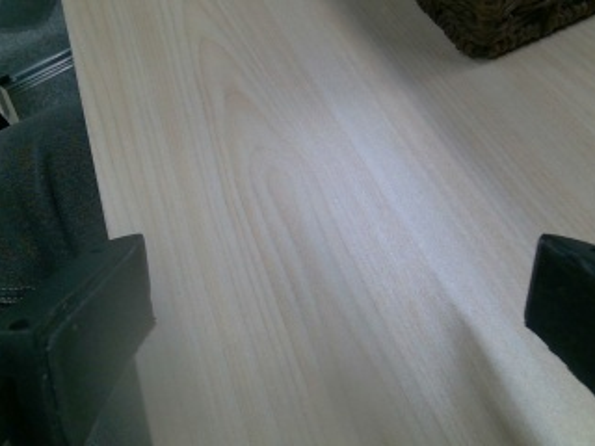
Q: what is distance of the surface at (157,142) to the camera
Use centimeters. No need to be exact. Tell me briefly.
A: Measured from the camera, the surface at (157,142) is 19 cm away.
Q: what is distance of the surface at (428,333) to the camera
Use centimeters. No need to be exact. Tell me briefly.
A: Measured from the camera, the surface at (428,333) is 13 cm away.
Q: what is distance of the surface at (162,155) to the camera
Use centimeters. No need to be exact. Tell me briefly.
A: Measured from the camera, the surface at (162,155) is 18 cm away.
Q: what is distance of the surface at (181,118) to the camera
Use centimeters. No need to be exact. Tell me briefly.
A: Measured from the camera, the surface at (181,118) is 19 cm away.
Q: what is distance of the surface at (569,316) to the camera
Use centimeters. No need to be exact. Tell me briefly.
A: Measured from the camera, the surface at (569,316) is 8 cm away.
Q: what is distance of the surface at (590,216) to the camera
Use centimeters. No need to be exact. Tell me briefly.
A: Measured from the camera, the surface at (590,216) is 14 cm away.
